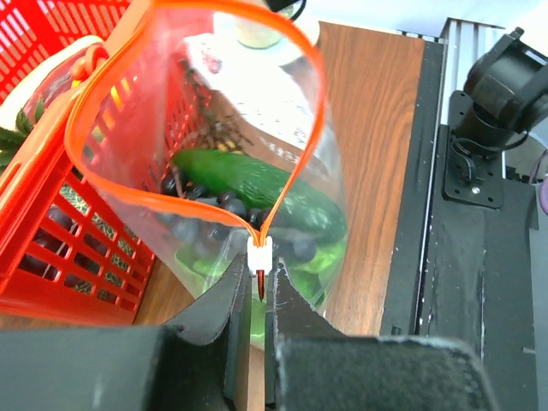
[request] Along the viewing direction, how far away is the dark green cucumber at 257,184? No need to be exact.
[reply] 10 inches
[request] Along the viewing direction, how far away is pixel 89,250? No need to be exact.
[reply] 9 inches
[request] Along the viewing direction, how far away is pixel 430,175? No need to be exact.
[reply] 17 inches
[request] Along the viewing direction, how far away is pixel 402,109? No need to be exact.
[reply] 20 inches
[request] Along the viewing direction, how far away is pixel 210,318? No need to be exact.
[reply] 3 inches
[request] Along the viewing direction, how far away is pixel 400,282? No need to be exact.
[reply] 15 inches
